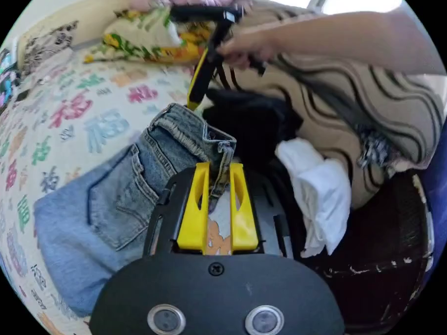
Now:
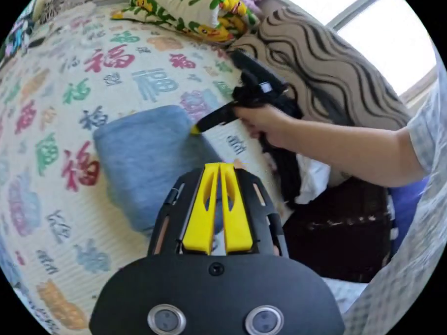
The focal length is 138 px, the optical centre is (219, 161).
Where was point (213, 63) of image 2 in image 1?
[182, 85]
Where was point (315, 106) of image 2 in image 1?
[316, 106]
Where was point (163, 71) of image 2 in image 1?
[116, 111]
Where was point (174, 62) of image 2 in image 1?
[131, 97]
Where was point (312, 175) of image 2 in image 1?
[323, 224]
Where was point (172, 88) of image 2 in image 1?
[122, 131]
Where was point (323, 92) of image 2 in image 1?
[323, 85]
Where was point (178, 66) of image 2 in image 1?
[136, 100]
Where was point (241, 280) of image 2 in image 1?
on the gripper
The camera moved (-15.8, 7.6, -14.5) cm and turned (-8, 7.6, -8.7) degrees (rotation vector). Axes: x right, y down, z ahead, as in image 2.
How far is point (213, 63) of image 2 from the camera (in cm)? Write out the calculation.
In image 1: (182, 85)
Lens distortion: too large to triangulate
Depth ≈ 65.0 cm
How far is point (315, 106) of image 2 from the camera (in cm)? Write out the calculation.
In image 1: (316, 106)
Lens distortion: too large to triangulate
Depth ≈ 59.8 cm
